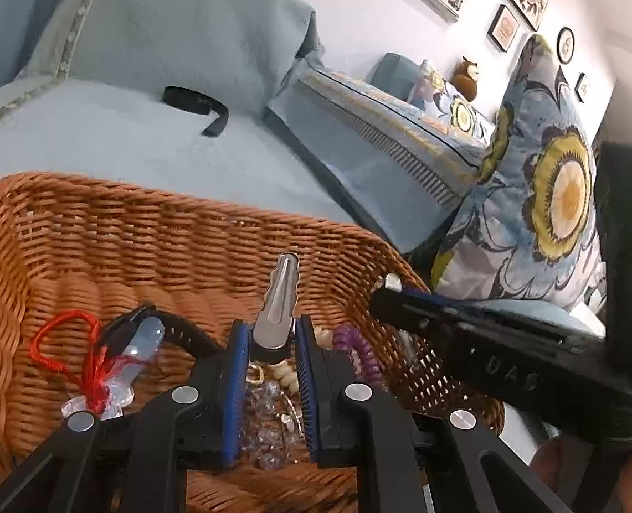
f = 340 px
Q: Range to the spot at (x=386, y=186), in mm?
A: about 556 mm
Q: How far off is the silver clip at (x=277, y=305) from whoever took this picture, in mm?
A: about 138 mm
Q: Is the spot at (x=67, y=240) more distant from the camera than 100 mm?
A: yes
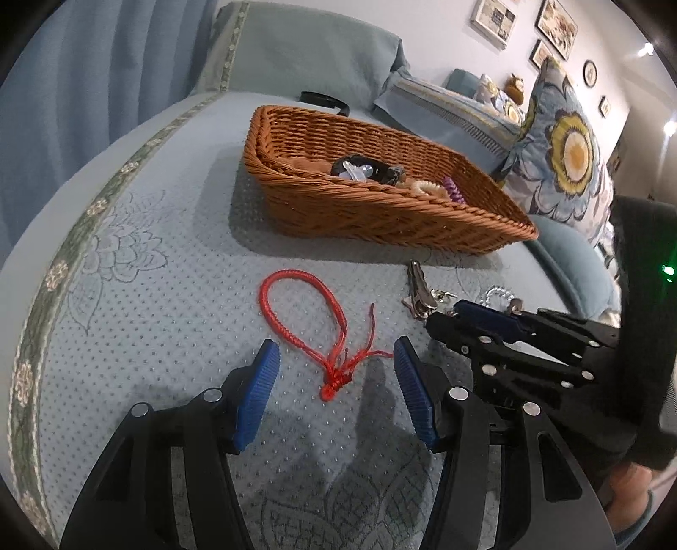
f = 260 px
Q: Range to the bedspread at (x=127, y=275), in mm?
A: about 126 mm
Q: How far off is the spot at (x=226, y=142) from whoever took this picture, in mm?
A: about 293 mm
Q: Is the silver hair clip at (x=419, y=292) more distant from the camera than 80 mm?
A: yes
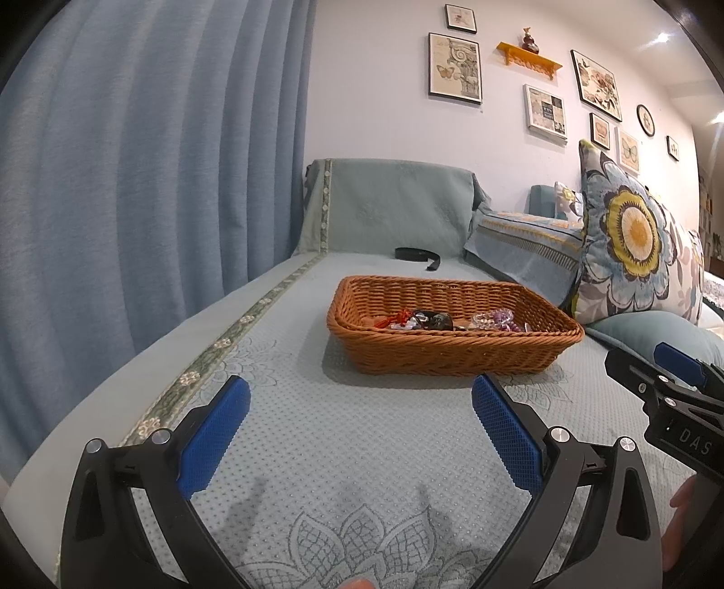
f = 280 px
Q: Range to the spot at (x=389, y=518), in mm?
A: about 129 mm
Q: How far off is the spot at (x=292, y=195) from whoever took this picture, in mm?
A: about 1228 mm
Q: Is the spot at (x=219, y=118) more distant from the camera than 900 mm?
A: no
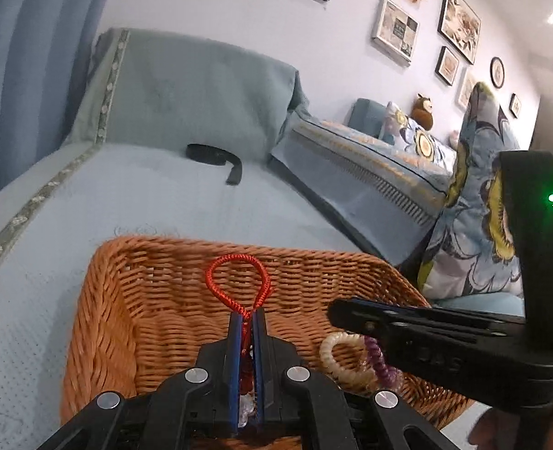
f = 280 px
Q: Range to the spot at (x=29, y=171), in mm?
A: about 437 mm
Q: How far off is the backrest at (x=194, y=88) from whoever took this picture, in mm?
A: about 894 mm
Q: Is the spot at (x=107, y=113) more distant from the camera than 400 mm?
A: yes
